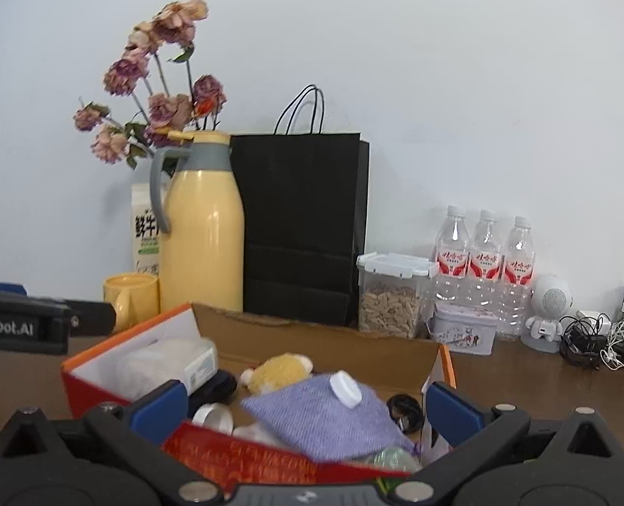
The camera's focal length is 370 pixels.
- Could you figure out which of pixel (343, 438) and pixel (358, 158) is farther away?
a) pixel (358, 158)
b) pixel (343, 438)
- a
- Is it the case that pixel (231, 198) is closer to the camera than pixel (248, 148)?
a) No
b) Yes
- b
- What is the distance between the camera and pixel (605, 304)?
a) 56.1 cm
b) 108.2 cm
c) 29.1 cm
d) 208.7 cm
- a
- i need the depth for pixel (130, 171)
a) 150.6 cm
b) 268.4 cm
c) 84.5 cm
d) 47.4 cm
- c
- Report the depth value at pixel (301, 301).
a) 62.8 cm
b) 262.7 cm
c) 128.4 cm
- a
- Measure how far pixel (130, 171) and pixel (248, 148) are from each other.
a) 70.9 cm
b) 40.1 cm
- b
